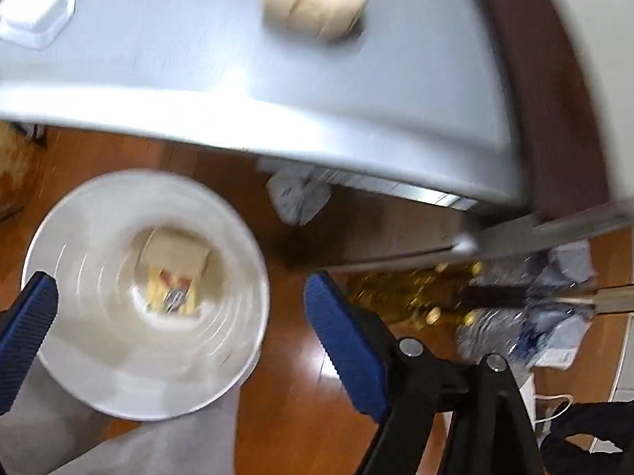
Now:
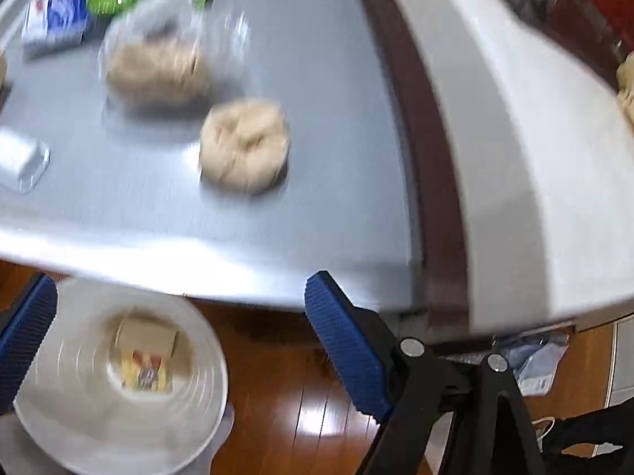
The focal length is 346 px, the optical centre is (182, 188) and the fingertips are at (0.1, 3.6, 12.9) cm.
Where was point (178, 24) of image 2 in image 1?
out of view
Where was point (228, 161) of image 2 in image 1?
out of view
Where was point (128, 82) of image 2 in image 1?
out of view
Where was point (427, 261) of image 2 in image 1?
[526, 150]
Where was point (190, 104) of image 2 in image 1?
out of view
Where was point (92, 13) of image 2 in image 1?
out of view
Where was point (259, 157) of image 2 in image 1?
out of view
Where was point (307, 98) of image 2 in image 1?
out of view
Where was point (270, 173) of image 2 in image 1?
[348, 14]
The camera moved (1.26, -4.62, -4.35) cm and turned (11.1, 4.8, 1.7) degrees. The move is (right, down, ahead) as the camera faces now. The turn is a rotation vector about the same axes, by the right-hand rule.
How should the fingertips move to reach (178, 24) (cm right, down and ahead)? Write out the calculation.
Same point in image 1: out of view, so can't triangulate
Estimated depth: about 20.3 cm
Right of the camera: about -0.3 cm
Down from the camera: about -10.4 cm
Offset = (right, down, depth) - fingertips = (-0.3, -10.4, 20.3) - (0.1, 3.6, 12.9) = (-0.4, -14.0, 7.4) cm
Would the fingertips close on that exact spot? no
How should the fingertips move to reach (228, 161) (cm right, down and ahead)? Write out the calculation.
Same point in image 1: out of view, so can't triangulate
Estimated depth: about 18.8 cm
Right of the camera = (x - centre x) * depth / focal length = (228 - 182) * 18.8 / 346 = 2.5 cm
Down from the camera = (y - centre y) * depth / focal length = (161 - 188) * 18.8 / 346 = -1.5 cm
Offset = (right, down, depth) - fingertips = (2.5, -1.5, 18.8) - (0.1, 3.6, 12.9) = (2.4, -5.1, 5.9) cm
Would the fingertips close on that exact spot? no
